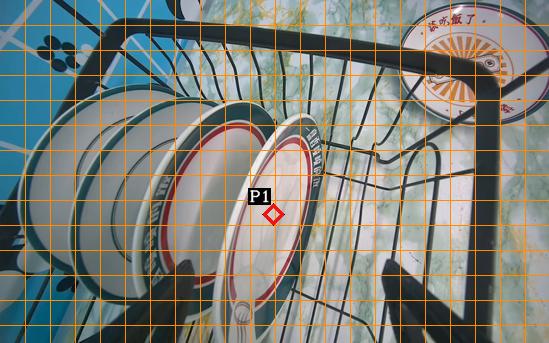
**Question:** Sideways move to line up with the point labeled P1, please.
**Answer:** Left by 9 millimeters

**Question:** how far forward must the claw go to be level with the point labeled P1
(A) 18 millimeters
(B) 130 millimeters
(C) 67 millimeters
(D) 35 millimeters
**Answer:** C

